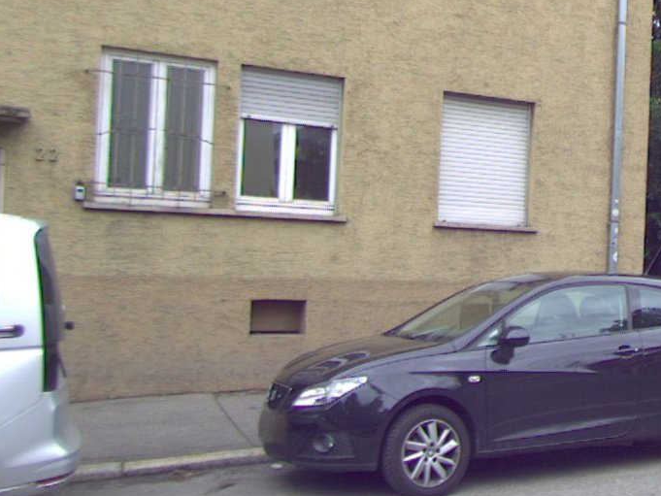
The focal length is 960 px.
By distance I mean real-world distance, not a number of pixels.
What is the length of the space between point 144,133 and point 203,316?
5.83 ft

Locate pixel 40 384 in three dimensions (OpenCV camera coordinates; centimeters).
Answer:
(-147, 69, 557)

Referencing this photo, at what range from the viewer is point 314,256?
10.2 metres

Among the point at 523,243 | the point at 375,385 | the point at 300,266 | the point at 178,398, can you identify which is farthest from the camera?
the point at 523,243

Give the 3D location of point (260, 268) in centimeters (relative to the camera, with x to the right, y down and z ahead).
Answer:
(-65, 19, 1006)

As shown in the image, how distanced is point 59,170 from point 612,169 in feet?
19.6

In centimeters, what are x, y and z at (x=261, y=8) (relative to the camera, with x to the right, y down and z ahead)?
(-65, -232, 1000)

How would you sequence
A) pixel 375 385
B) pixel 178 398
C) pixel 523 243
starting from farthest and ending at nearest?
1. pixel 523 243
2. pixel 178 398
3. pixel 375 385

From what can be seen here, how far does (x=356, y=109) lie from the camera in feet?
34.0

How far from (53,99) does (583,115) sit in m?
5.69

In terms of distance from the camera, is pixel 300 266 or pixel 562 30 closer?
pixel 300 266

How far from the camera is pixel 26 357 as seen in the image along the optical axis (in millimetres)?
5616

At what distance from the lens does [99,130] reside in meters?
9.69

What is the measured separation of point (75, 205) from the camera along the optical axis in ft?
31.5

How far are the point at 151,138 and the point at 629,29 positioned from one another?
18.8 ft

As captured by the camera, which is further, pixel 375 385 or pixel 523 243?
pixel 523 243

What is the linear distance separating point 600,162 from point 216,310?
475cm

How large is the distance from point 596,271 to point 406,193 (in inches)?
102

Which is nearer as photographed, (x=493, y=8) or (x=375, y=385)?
(x=375, y=385)

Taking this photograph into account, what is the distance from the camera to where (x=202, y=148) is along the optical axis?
9.94 m

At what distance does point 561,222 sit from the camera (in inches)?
437

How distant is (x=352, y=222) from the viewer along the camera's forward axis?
10.3 m

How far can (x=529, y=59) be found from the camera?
10928 millimetres
